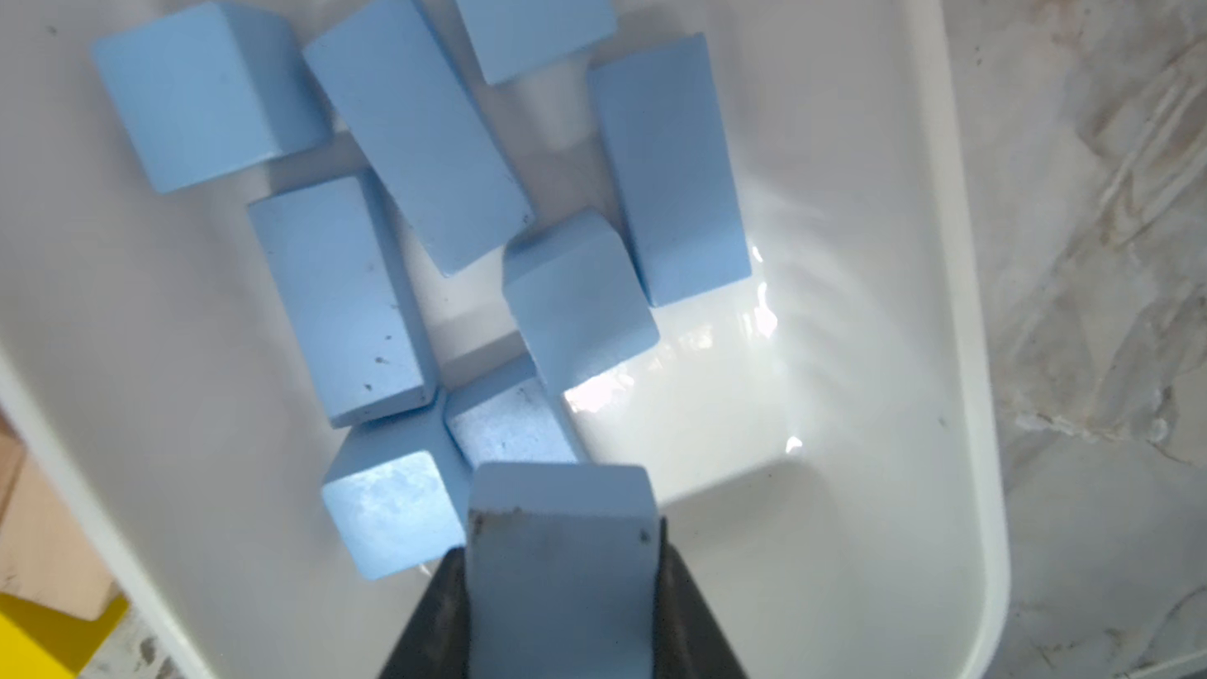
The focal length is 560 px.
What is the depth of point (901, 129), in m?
0.098
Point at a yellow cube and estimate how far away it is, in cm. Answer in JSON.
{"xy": [14, 649], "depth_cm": 14.8}
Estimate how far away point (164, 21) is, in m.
0.109
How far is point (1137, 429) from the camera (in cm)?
19.0
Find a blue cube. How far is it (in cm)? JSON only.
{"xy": [322, 230], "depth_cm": 13.4}
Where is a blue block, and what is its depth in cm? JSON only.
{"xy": [206, 82], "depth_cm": 11.1}
